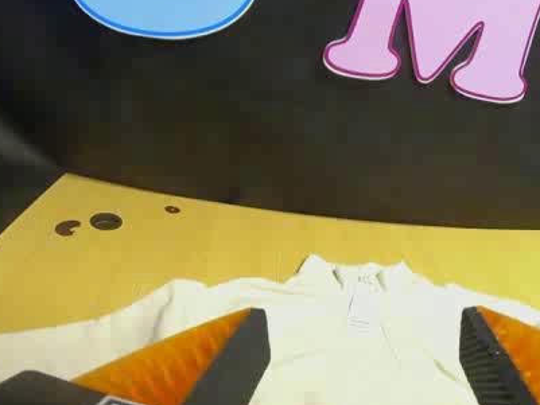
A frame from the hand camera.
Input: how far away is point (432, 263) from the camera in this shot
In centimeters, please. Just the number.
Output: 70.2
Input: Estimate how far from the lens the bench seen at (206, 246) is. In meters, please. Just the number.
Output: 0.674
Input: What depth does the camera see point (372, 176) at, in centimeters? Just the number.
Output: 72.9
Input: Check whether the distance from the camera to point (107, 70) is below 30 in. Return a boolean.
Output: true
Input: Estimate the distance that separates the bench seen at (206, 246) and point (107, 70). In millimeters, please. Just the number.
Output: 344
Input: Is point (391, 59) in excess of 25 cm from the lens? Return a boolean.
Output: true
